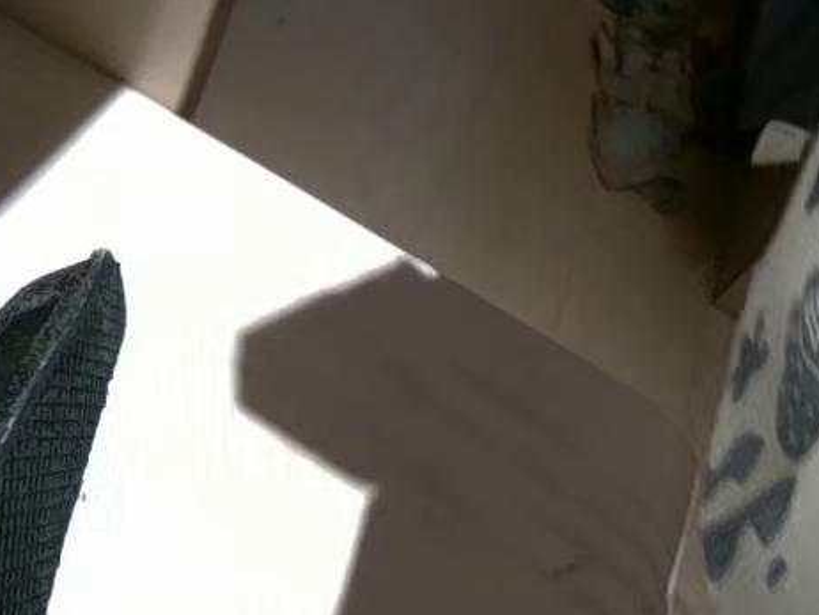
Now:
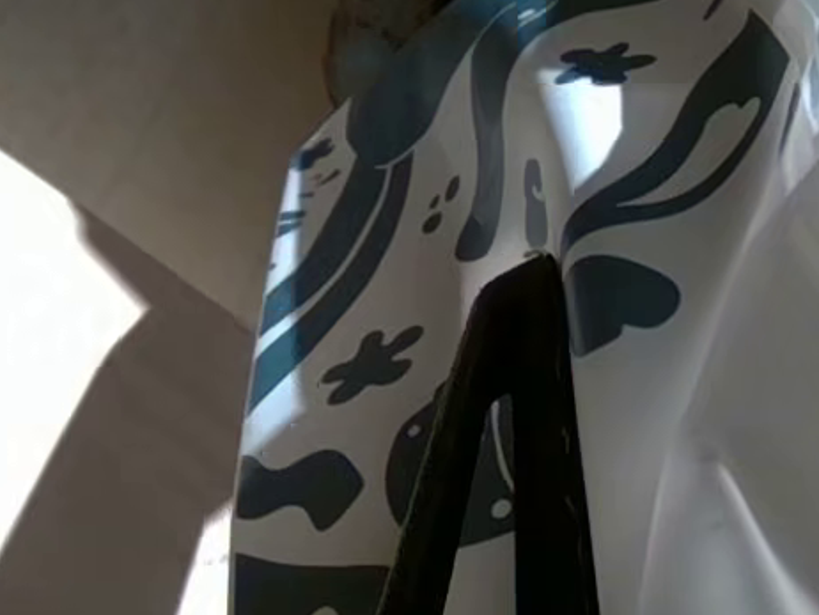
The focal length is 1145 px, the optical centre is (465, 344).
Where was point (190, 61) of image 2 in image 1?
[460, 159]
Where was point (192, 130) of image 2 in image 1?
[469, 223]
